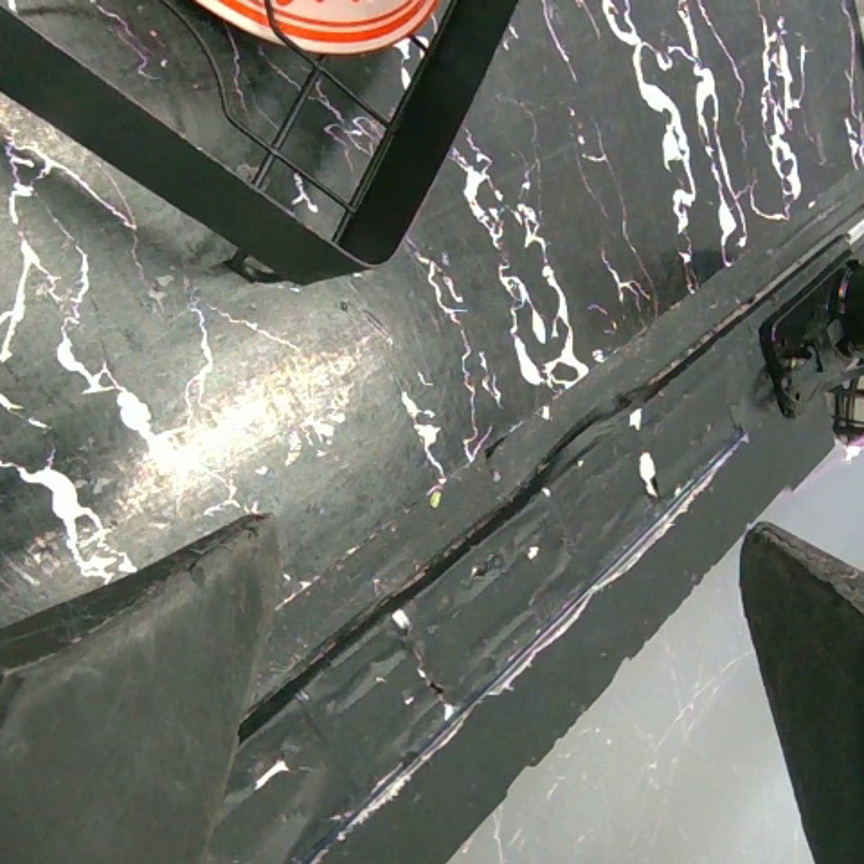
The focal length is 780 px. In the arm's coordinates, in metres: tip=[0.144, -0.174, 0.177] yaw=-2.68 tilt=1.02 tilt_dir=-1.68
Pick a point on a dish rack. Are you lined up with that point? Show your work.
Dish rack: pixel (287, 143)
Where the gripper would land if lowered vertically: (198, 461)
Offset right in the picture ≈ 0.036 m
Offset up in the picture ≈ 0.116 m
Picture right, in the arm's axes = (cos(yaw), sin(yaw)) = (cos(-2.68), sin(-2.68)) = (-0.895, -0.445)
Picture up, in the arm's axes = (-sin(yaw), cos(yaw)) = (0.445, -0.895)
Move = offset right * picture right + offset up * picture up = 0.036 * (-0.895, -0.445) + 0.116 * (0.445, -0.895) = (0.019, -0.120) m
New position = tip + move = (0.144, -0.174) + (0.019, -0.120) = (0.163, -0.294) m
Length of the move = sqrt(0.019^2 + (-0.120)^2) = 0.121 m
Lined up (within 0.02 m)? 0.121 >= 0.02, so no
